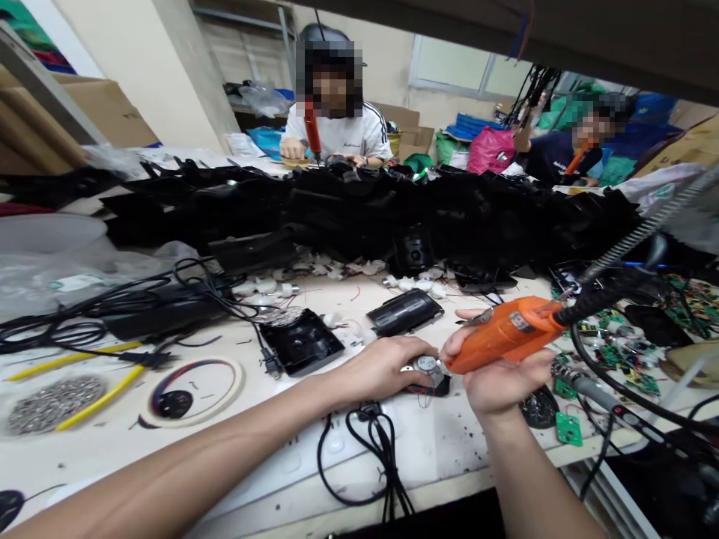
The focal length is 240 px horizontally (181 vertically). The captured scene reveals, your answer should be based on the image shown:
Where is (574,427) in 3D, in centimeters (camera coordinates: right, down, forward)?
(28.3, 28.3, 25.5)

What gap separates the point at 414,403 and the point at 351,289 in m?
0.265

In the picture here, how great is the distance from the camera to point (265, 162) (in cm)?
101.7

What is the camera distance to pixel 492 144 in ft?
5.803

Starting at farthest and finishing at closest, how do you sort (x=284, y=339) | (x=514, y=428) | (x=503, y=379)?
(x=284, y=339), (x=514, y=428), (x=503, y=379)

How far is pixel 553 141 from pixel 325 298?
1.543 m

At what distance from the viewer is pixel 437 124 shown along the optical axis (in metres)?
2.353

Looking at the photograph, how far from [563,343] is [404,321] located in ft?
0.916

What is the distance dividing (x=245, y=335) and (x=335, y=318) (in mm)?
133

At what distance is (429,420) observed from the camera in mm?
293

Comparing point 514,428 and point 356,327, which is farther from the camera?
point 356,327

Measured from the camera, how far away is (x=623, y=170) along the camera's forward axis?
1907mm

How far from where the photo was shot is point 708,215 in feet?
1.501

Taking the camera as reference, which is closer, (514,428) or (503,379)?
(503,379)

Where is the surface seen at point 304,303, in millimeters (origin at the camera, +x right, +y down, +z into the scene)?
(-88, 80, 457)

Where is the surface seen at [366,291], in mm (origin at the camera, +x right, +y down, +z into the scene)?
(20, 58, 481)

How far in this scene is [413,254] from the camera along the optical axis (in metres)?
0.509

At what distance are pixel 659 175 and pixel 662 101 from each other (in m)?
2.013

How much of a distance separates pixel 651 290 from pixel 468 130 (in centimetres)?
252.3

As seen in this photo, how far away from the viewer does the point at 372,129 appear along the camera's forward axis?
1059 mm

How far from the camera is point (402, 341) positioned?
29.8 cm

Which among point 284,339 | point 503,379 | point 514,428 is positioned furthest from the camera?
point 284,339
